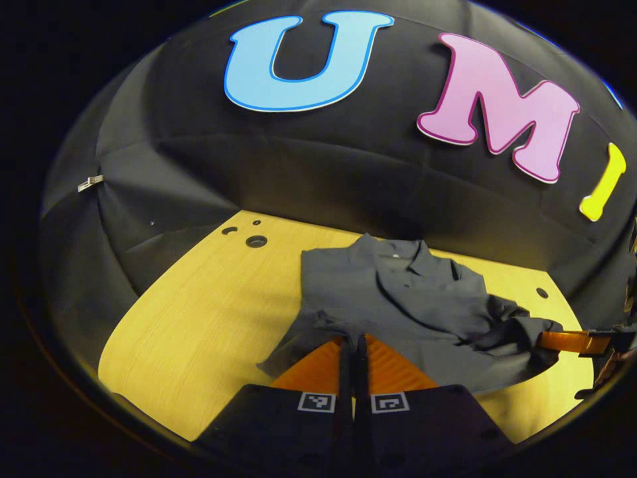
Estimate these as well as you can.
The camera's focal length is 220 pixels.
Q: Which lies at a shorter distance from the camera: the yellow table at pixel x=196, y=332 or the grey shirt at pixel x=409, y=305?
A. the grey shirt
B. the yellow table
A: B
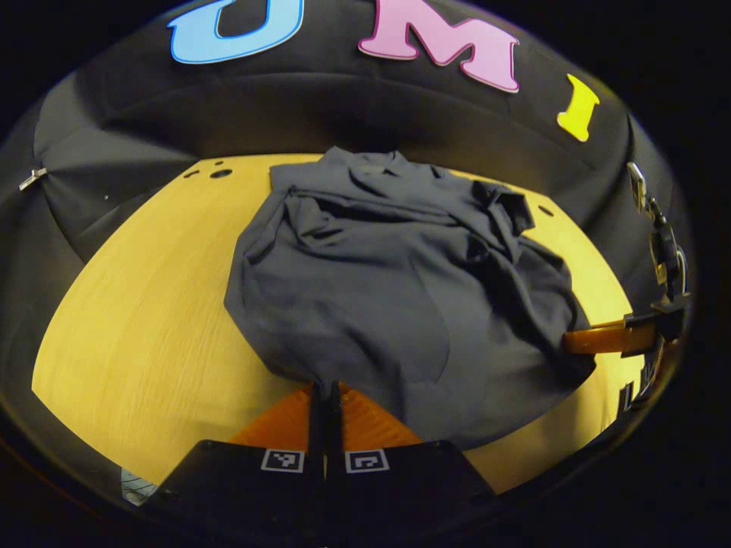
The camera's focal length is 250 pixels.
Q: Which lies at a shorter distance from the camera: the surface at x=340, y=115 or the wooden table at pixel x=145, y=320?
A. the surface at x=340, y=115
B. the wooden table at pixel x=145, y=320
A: B
